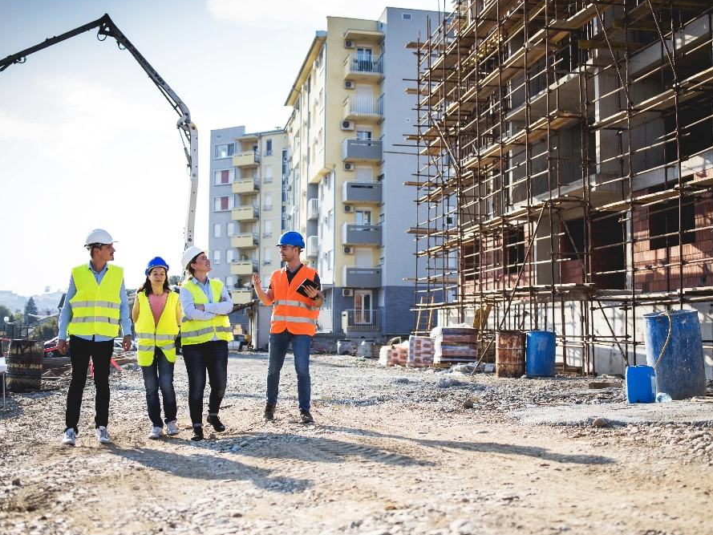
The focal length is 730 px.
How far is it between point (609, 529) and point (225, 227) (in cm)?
7321

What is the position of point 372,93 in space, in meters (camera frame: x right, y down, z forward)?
(1.03, -11.13, 46.59)

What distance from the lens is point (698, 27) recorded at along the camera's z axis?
15041mm

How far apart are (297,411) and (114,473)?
153 inches

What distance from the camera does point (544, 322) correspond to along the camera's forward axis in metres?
18.6

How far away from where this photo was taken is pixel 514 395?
38.1 ft

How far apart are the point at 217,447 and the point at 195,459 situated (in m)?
0.56

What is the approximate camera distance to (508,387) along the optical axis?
42.4 ft

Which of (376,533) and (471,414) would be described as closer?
(376,533)

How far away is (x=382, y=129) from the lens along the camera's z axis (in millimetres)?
45765

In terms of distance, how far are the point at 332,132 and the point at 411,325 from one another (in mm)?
13215

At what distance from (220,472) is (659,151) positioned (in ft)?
50.9

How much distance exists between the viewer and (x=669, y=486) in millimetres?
4640

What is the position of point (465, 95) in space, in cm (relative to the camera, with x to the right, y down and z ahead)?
(359, -568, 2399)

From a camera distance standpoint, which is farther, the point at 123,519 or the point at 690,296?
the point at 690,296

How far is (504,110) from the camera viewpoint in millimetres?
22408

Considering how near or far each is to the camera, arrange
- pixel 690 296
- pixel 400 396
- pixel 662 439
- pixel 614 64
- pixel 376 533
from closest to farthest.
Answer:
1. pixel 376 533
2. pixel 662 439
3. pixel 400 396
4. pixel 690 296
5. pixel 614 64

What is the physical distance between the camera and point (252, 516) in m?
4.12

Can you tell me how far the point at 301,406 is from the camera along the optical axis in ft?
25.9

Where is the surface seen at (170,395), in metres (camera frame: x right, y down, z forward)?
(-1.89, 1.30, 7.41)

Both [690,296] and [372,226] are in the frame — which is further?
[372,226]

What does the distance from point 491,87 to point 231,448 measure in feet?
63.5

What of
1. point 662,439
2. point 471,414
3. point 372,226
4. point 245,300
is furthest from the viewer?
point 245,300
